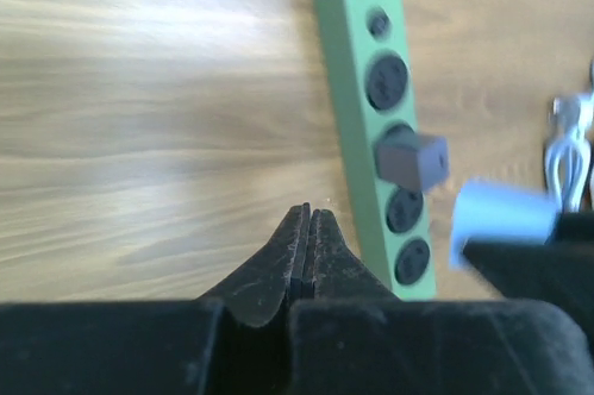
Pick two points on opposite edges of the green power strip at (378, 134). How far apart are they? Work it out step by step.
True size ≈ 5.0 cm
Edge pixels: (341, 140), (415, 130)
Size in the image = √((415 − 341)² + (140 − 130)²) = 75 px
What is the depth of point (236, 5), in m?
0.246
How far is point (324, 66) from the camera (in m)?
0.291
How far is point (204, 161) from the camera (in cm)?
25.1
